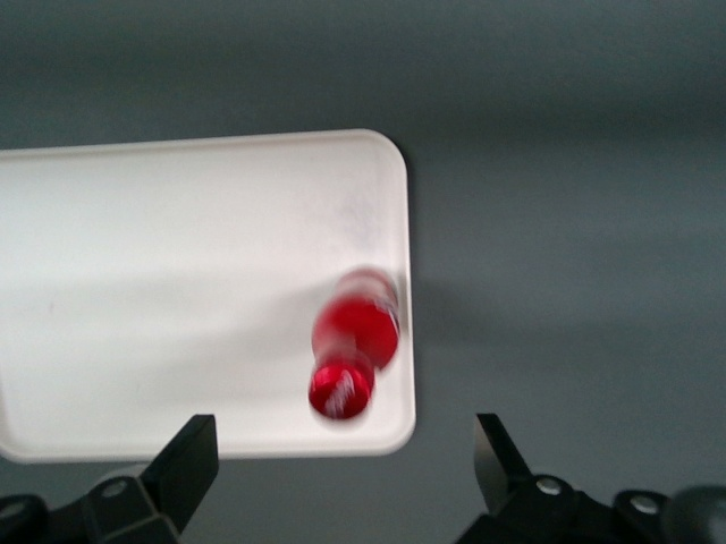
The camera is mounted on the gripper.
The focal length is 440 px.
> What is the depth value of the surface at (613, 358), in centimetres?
36.4
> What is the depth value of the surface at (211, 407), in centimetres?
38.0
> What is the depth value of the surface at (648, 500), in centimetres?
8.7
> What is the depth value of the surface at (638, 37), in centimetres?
32.2
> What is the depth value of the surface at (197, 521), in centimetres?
40.0
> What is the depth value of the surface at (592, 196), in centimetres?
34.2
